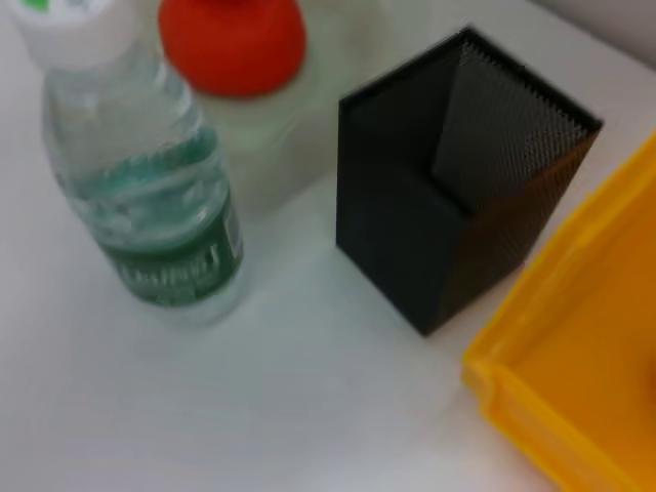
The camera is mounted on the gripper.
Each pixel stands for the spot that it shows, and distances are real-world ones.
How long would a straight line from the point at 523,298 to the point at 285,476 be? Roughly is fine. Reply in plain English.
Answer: Just about 129 millimetres.
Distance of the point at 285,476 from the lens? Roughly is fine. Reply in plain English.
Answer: I'd estimate 269 millimetres.
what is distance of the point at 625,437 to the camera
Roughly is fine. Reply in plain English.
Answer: Looks like 278 millimetres.
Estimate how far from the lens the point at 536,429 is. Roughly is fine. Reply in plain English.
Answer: Around 234 millimetres.
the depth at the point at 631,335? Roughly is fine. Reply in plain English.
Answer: 302 millimetres.
